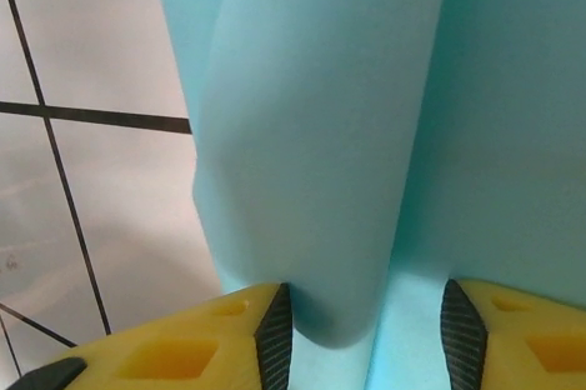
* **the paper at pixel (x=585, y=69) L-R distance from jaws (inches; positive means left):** -1
